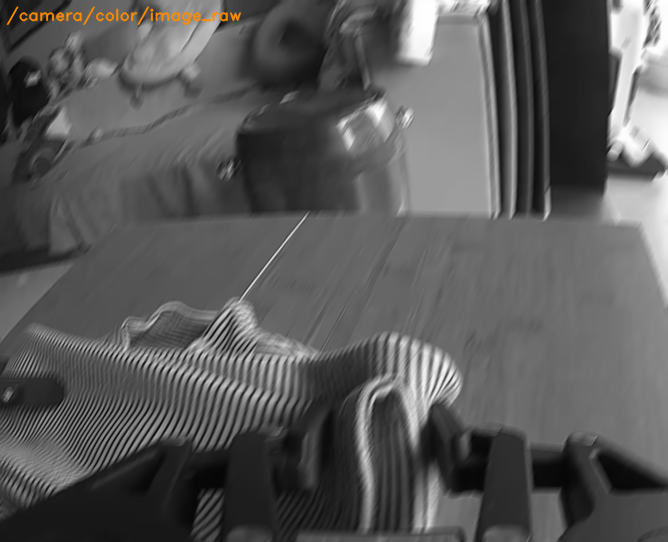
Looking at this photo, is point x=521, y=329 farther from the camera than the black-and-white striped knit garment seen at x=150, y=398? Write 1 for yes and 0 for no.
1
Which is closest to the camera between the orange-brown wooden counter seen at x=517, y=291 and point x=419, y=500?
point x=419, y=500
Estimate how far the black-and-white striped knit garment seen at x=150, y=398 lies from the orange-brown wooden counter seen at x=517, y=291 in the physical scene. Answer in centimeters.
20.0 centimetres
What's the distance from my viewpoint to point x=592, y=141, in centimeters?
116.6 centimetres
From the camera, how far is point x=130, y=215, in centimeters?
115.0 centimetres
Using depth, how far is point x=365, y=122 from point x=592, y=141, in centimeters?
100.4 centimetres
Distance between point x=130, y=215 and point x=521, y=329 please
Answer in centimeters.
117.8 centimetres
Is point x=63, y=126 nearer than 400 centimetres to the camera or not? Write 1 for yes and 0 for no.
1
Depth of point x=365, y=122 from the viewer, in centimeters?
55.8 centimetres
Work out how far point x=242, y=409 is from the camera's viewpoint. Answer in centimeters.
15.7 centimetres
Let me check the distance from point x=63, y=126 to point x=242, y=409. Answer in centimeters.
220.5 centimetres
